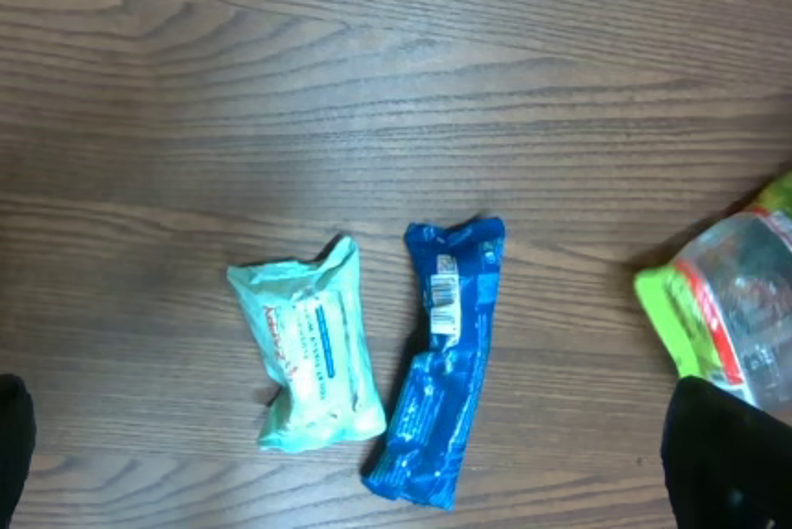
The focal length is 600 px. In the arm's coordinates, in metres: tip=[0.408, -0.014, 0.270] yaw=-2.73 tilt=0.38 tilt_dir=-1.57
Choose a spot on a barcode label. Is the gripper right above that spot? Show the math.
Barcode label: at (444, 281)
Going straight down, the gripper lands at: (267, 205)
Error right in the picture: about 0.104 m
Error up in the picture: about -0.042 m
Picture right, in the arm's axes = (cos(yaw), sin(yaw)) = (cos(-2.73), sin(-2.73)) = (-0.916, -0.400)
Picture up, in the arm's axes = (-sin(yaw), cos(yaw)) = (0.400, -0.916)
Move = error right * picture right + error up * picture up = 0.104 * (-0.916, -0.400) + (-0.042) * (0.400, -0.916) = (-0.112, -0.003) m
Target = tip + move = (0.408, -0.014) + (-0.112, -0.003) = (0.296, -0.017) m
Distance to move = sqrt((-0.112)^2 + (-0.003)^2) = 0.112 m
Lined up (within 0.02 m)? 0.112 >= 0.02, so no
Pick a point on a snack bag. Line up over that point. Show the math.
Snack bag: at (761, 299)
Going straight down, the gripper lands at: (267, 205)
Error right in the picture: about 0.296 m
Error up in the picture: about -0.053 m
Picture right, in the arm's axes = (cos(yaw), sin(yaw)) = (cos(-2.73), sin(-2.73)) = (-0.916, -0.400)
Picture up, in the arm's axes = (-sin(yaw), cos(yaw)) = (0.400, -0.916)
Move = error right * picture right + error up * picture up = 0.296 * (-0.916, -0.400) + (-0.053) * (0.400, -0.916) = (-0.292, -0.070) m
Target = tip + move = (0.408, -0.014) + (-0.292, -0.070) = (0.116, -0.084) m
Distance to move = sqrt((-0.292)^2 + (-0.070)^2) = 0.300 m
Already lined up (within 0.02 m)? 0.300 >= 0.02, so no
